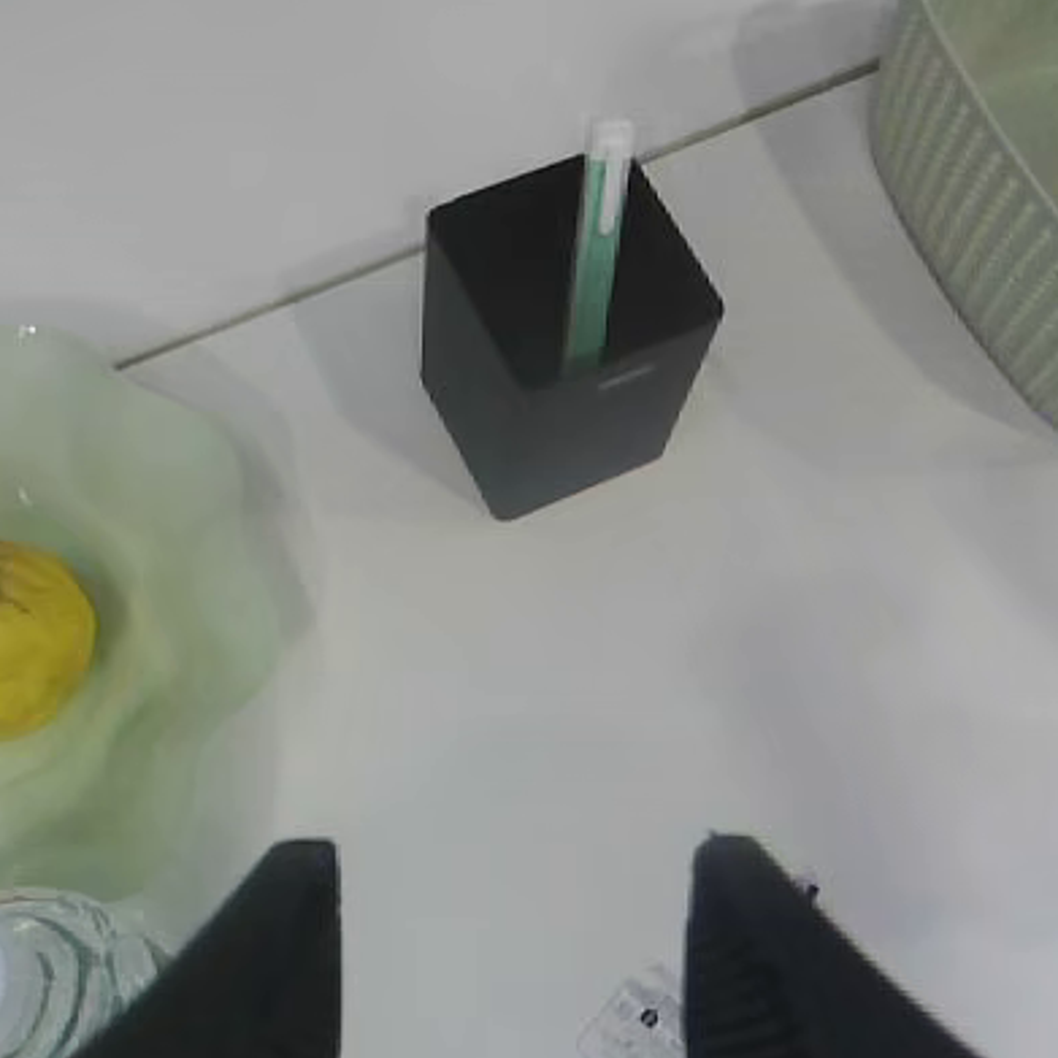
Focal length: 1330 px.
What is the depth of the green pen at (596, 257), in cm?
44.5
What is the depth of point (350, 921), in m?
0.447
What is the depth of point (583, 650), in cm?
48.7
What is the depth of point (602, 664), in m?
0.486
